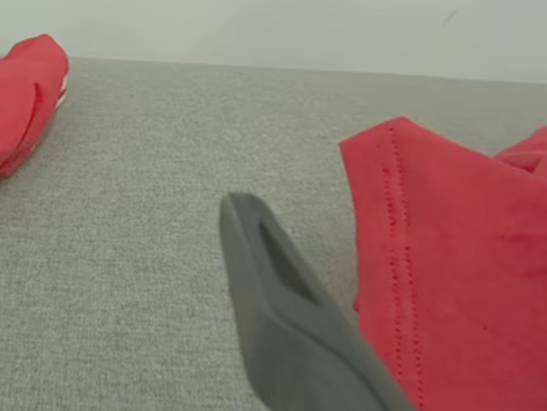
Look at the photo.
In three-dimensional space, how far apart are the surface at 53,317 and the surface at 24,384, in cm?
2.9 centimeters

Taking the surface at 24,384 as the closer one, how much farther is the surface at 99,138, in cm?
12.5 centimeters

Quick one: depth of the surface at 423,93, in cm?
45.2 centimeters

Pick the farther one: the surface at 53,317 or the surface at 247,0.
The surface at 247,0

